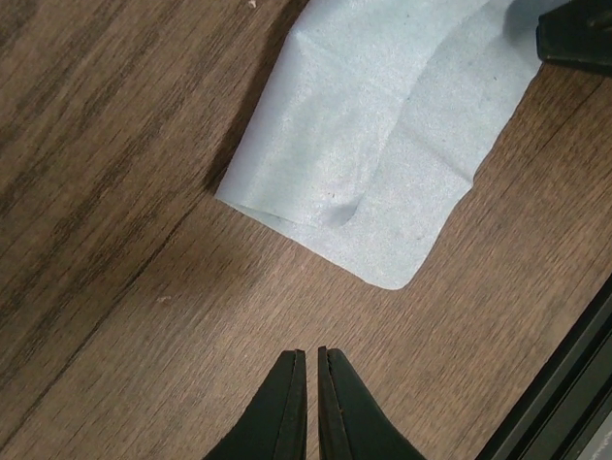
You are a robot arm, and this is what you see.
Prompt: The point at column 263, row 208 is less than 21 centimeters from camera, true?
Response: Yes

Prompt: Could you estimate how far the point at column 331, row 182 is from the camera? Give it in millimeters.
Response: 127 millimeters

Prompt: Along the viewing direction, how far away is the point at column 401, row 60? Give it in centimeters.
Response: 12.6 centimeters

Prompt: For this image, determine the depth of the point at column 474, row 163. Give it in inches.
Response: 5.6 inches

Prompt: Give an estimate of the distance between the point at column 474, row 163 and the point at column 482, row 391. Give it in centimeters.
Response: 10.5 centimeters

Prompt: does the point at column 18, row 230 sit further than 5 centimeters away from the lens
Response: Yes

